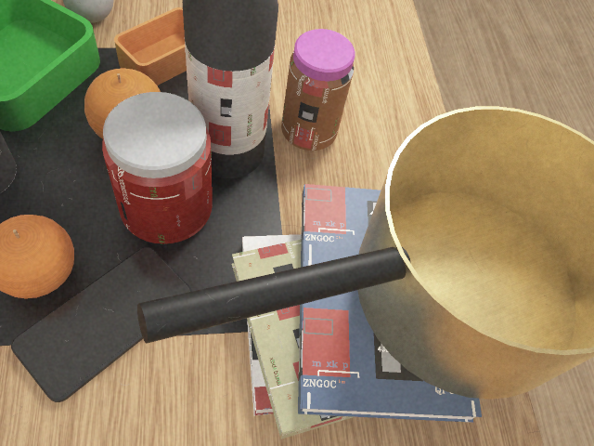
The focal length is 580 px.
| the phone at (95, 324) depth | 0.498 m |
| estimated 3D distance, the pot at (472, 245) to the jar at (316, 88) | 0.203 m |
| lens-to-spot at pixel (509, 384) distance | 0.414 m |
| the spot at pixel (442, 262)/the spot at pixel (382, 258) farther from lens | the spot at pixel (442, 262) |
